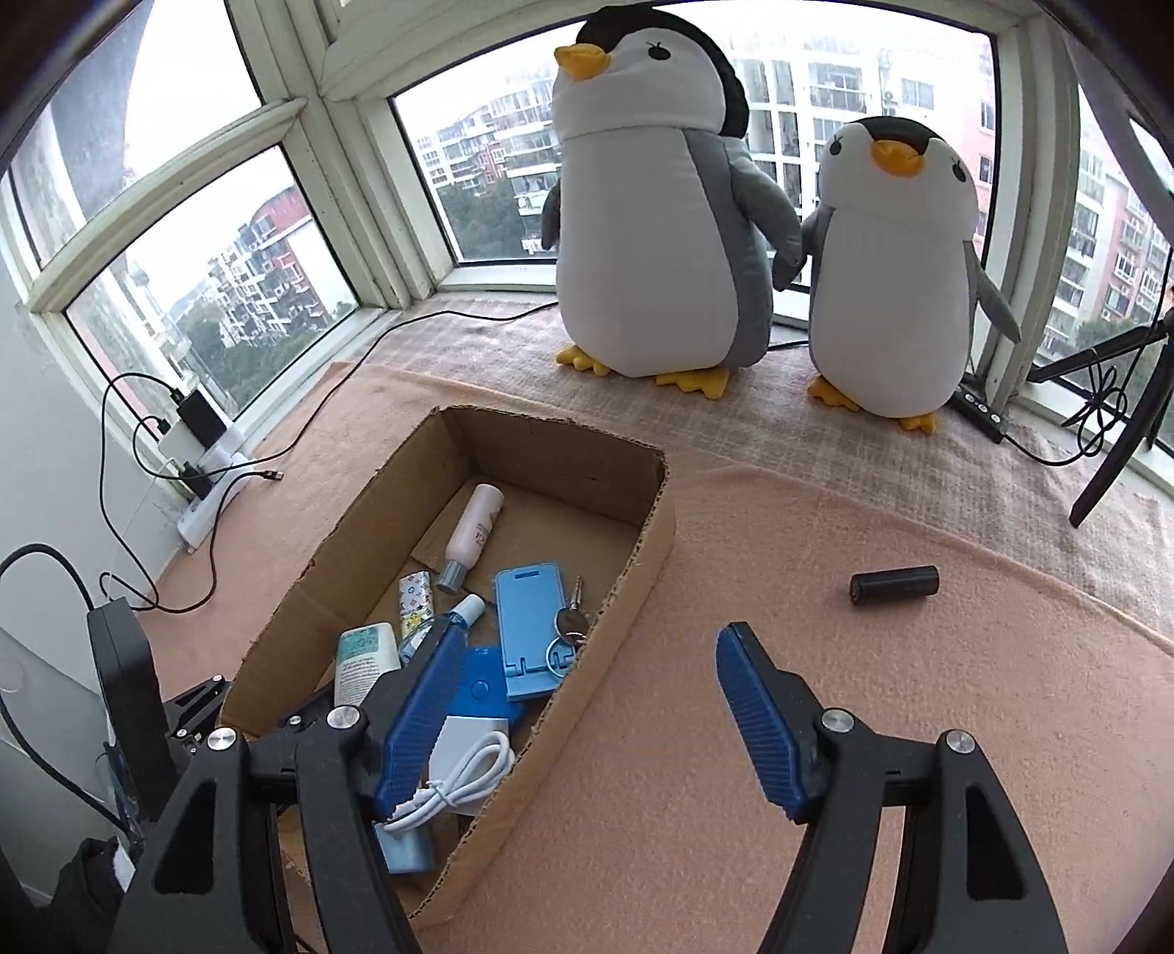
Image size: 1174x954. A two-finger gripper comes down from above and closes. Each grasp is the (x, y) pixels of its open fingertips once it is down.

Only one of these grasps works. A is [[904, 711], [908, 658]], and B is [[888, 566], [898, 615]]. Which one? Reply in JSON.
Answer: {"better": "B", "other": "misses"}

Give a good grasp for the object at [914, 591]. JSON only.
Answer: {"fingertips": [[885, 561], [897, 620]]}

